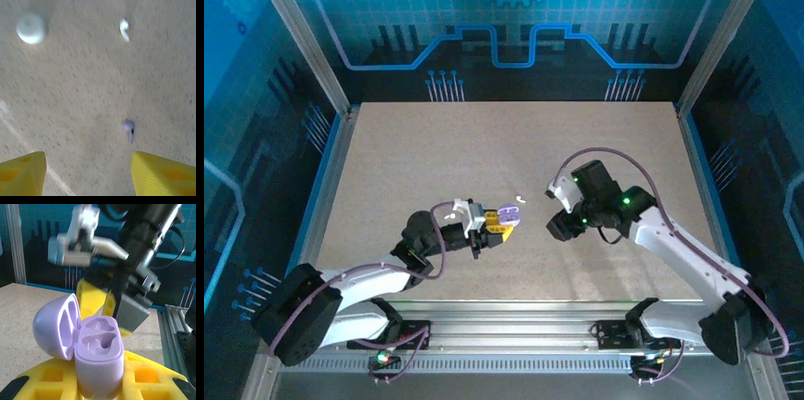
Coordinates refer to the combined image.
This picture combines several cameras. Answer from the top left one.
Width of the white round puck seen at x=30, y=27 greater than 22 millimeters? yep
